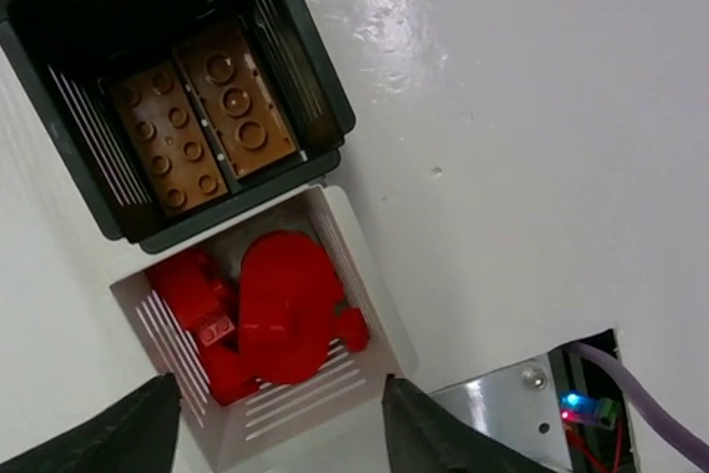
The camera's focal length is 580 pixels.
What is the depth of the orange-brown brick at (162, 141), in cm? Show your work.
True span ≈ 3.0 cm
Edge pixels: (139, 153), (200, 124)
Span in the image = √((200 - 139)² + (153 - 124)²) = 68 px
Depth = focal length · true span / span in the image = 580 · 3.0 / 68 = 25.6 cm
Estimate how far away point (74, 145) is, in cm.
16.9
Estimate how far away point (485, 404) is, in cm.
29.5
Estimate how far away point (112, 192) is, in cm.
18.7
